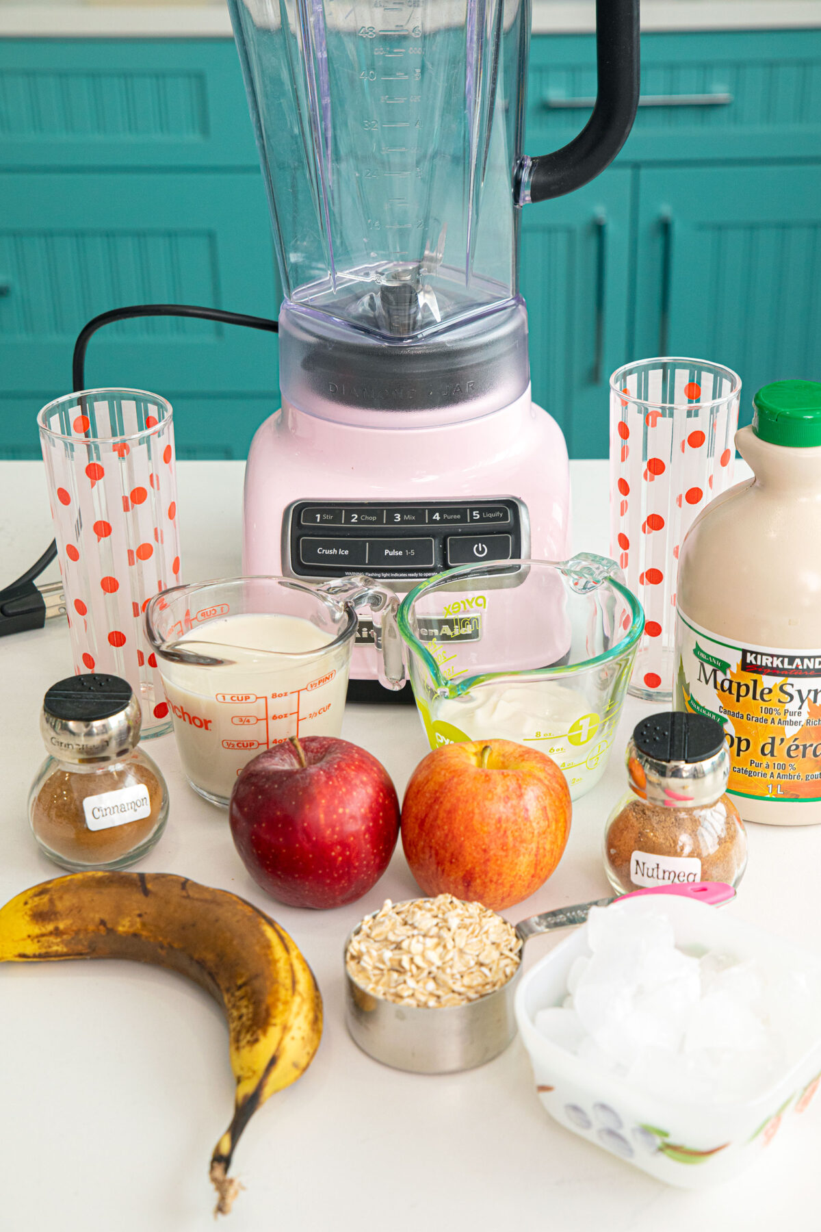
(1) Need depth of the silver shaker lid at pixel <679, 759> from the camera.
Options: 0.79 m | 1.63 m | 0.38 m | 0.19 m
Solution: 0.79 m
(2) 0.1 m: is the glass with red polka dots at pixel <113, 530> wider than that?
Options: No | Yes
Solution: No
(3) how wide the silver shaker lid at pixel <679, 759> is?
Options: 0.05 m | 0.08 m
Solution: 0.05 m
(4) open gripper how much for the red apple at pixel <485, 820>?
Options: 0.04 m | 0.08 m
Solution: 0.08 m
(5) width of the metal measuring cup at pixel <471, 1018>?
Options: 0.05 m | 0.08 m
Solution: 0.08 m
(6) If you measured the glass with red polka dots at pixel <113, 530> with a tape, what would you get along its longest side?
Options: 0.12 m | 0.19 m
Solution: 0.19 m
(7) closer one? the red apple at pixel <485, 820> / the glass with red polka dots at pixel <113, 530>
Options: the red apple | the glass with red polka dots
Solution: the red apple
